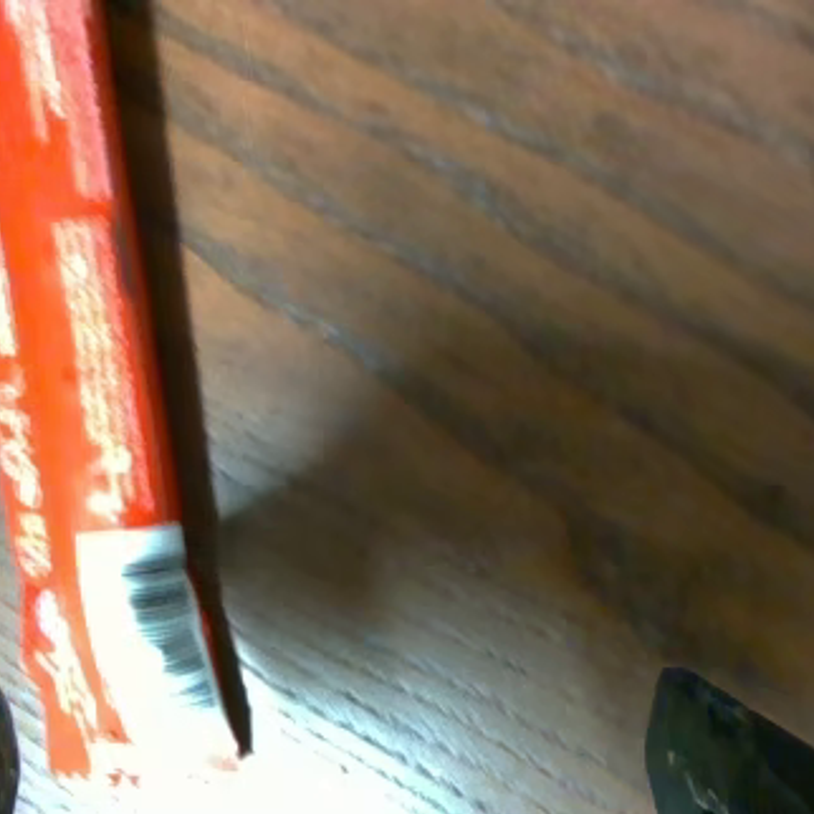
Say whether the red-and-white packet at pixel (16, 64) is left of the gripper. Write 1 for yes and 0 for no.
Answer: 1
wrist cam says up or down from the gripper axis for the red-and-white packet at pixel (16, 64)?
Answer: up
